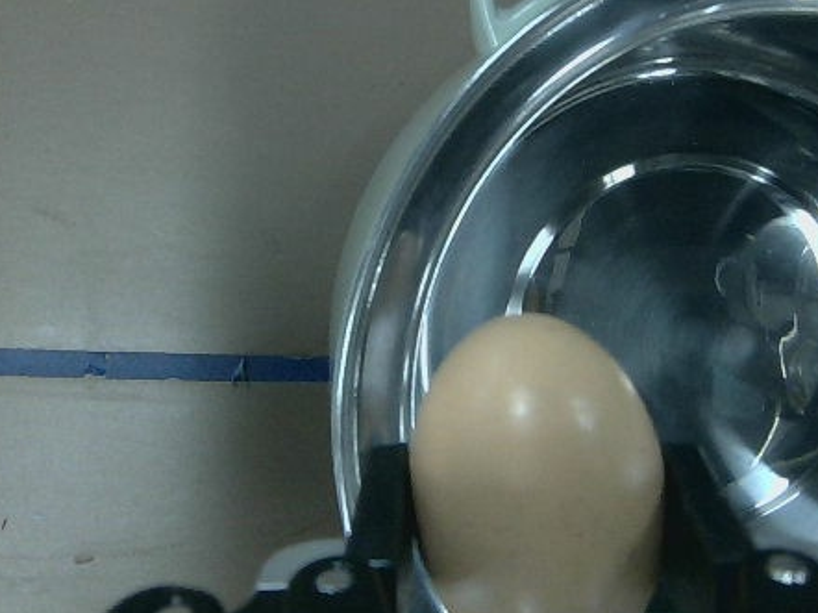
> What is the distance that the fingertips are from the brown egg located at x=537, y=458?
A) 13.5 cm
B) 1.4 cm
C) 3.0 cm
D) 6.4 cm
C
